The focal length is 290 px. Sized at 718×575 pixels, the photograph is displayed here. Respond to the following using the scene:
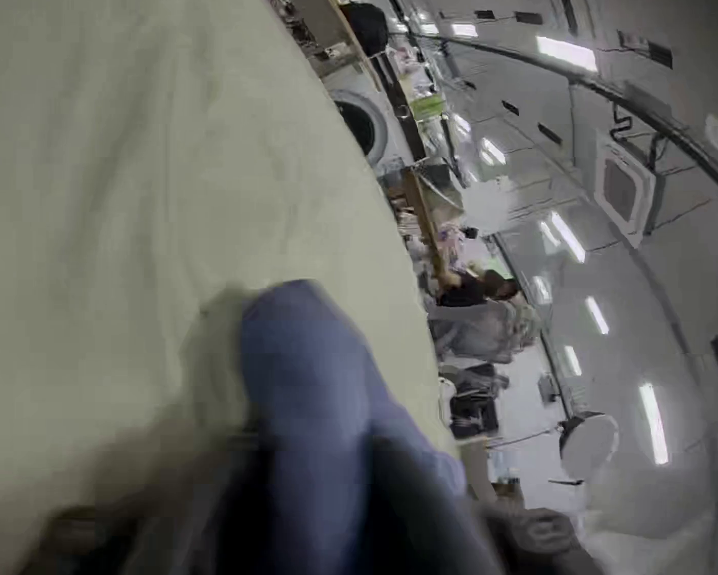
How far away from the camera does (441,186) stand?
5.518ft

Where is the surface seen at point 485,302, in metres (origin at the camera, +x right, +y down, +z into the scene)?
(0.695, 0.081, 1.516)

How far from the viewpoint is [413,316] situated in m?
0.753

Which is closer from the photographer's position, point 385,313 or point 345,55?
point 385,313

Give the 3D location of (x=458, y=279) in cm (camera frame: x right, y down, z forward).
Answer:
(63.8, -5.2, 181.1)

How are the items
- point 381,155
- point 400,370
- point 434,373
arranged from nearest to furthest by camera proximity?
point 400,370, point 434,373, point 381,155

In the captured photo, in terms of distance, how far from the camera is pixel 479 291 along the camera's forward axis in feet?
5.622

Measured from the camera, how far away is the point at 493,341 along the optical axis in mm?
1551

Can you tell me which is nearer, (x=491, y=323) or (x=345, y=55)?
(x=345, y=55)

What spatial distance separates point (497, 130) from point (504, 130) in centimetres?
23.5

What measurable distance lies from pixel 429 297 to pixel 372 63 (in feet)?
4.139

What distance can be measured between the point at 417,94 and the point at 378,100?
0.244 metres

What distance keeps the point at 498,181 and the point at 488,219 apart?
101.3 cm

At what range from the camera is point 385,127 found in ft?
4.058

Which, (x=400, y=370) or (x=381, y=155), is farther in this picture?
(x=381, y=155)

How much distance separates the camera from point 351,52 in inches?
34.60

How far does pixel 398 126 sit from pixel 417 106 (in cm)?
13.8

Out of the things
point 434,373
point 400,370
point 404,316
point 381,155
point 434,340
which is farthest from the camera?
point 434,340

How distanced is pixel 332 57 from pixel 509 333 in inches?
63.30

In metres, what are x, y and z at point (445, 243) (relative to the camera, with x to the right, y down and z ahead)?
(0.569, -0.282, 1.850)

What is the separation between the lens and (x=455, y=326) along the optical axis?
1637 millimetres

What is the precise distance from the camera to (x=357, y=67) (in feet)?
3.301

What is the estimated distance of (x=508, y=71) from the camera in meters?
5.869
